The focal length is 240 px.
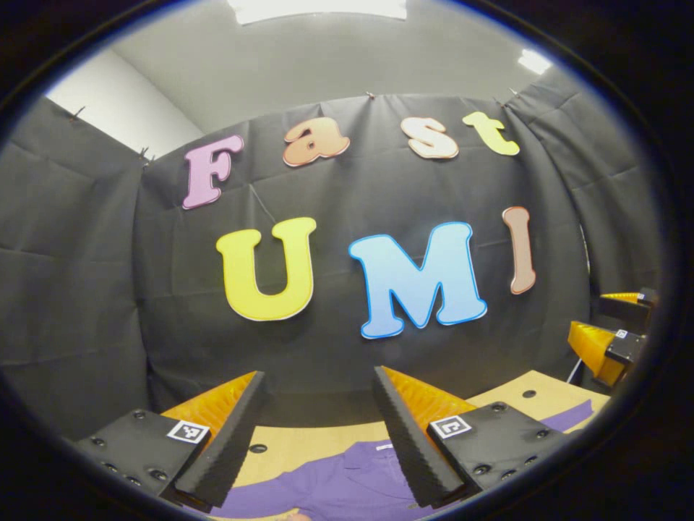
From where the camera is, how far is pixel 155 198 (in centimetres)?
86.0

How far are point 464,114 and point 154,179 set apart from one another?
1707mm

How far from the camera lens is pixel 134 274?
0.774 m

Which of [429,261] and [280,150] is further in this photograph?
[280,150]

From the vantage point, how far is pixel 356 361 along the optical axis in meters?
0.655

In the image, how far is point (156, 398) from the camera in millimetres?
623

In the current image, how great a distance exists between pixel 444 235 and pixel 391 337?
0.398m

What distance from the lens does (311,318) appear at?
696mm

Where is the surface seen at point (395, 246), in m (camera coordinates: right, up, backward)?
(0.150, 0.050, -0.708)

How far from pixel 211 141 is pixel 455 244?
1262mm

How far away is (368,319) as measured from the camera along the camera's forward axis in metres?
0.680

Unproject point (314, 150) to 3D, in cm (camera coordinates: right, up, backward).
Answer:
(-12.0, 51.6, -84.5)

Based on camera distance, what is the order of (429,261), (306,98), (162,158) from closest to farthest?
(429,261) < (162,158) < (306,98)

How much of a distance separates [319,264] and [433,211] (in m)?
0.431

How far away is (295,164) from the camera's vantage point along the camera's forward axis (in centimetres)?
84.0

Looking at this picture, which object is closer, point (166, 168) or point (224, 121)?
point (166, 168)

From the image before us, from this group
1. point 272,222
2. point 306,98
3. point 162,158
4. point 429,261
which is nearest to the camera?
point 429,261

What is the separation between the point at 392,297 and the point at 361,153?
24.25 inches

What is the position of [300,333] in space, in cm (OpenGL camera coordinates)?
(-14.3, -26.2, -68.7)

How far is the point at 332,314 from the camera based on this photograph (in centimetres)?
69.4

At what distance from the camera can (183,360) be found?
68.5 centimetres

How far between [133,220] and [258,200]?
2.608 feet

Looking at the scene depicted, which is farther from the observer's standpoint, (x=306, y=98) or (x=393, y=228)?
(x=306, y=98)
